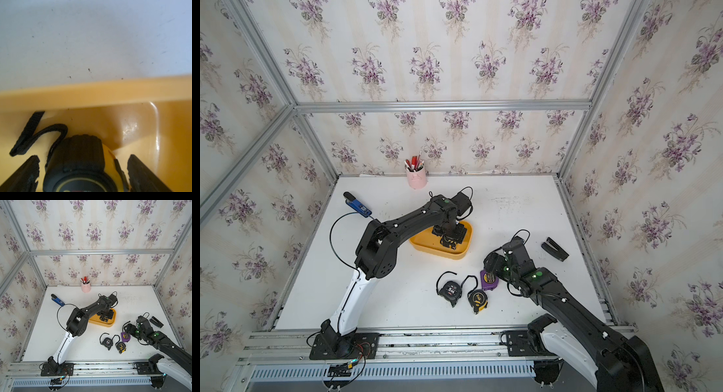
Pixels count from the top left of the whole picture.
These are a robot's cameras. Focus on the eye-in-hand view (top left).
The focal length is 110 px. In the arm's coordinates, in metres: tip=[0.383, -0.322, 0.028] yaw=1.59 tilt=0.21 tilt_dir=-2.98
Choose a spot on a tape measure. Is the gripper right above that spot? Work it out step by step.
Tape measure: at (81, 168)
Where the gripper would land: (83, 160)
Gap right in the picture ≈ -0.001 m
Gap up in the picture ≈ 0.014 m (measured parallel to the ground, though from here the point appears below the landing spot)
Picture right, in the arm's axes = (cos(yaw), sin(yaw)) = (cos(1.59), sin(1.59)) = (-0.019, 1.000)
Picture up, in the arm's axes = (-sin(yaw), cos(yaw)) = (-1.000, -0.019)
Move = gap right × picture right + gap up × picture up = -0.001 × (-0.019, 1.000) + 0.014 × (-1.000, -0.019) = (-0.014, -0.001) m
Target = tip + move = (0.383, -0.322) + (-0.014, -0.001) = (0.369, -0.323) m
Distance to move = √((-0.014)² + (-0.001)²) = 0.014 m
Lined up (within 0.02 m)? 0.014 < 0.02, so yes
